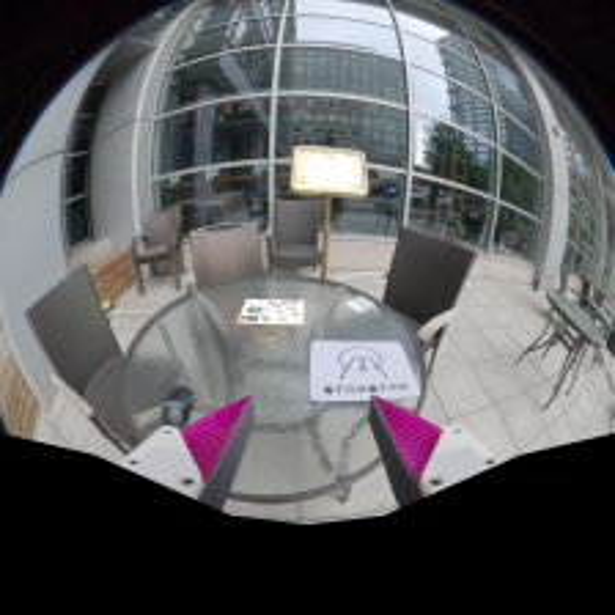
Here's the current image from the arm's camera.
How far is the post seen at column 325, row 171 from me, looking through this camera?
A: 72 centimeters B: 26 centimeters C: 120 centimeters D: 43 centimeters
C
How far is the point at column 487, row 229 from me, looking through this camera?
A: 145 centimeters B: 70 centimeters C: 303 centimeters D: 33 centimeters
C
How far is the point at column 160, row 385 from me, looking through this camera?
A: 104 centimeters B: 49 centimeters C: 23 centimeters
B
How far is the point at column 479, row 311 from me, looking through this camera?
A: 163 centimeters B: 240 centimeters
B
